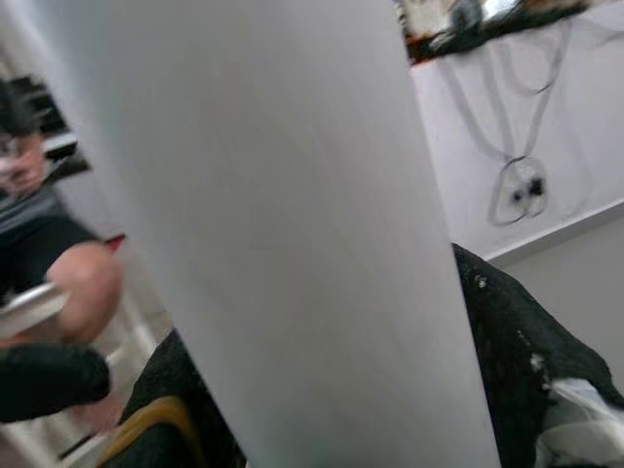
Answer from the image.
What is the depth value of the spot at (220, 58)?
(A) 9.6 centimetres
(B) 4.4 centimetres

(B)

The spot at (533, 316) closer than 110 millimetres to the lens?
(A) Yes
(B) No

(A)

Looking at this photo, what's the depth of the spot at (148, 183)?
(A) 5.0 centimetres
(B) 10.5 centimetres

(A)

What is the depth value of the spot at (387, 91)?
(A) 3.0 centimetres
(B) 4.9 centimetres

(B)

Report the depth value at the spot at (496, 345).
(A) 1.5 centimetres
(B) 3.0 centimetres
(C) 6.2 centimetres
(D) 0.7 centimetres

(C)

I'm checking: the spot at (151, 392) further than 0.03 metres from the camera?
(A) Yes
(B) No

(A)

